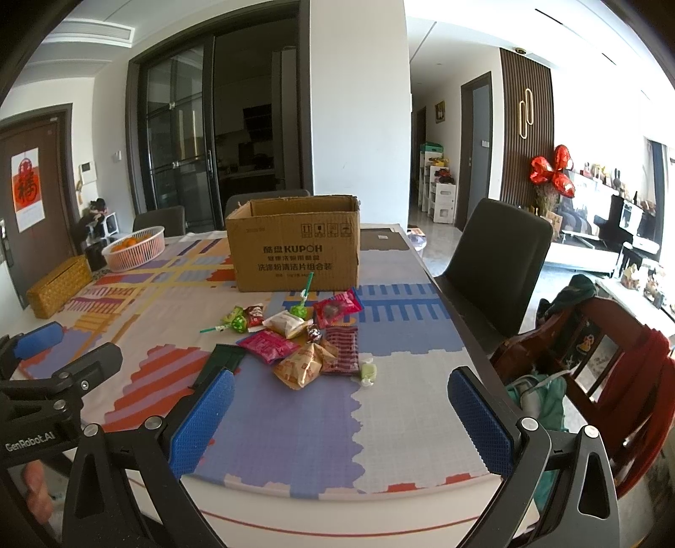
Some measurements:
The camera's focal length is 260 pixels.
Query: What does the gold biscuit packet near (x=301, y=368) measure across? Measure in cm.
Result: 3.8 centimetres
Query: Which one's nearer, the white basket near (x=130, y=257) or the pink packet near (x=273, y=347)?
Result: the pink packet
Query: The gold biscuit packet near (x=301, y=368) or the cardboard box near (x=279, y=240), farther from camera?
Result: the cardboard box
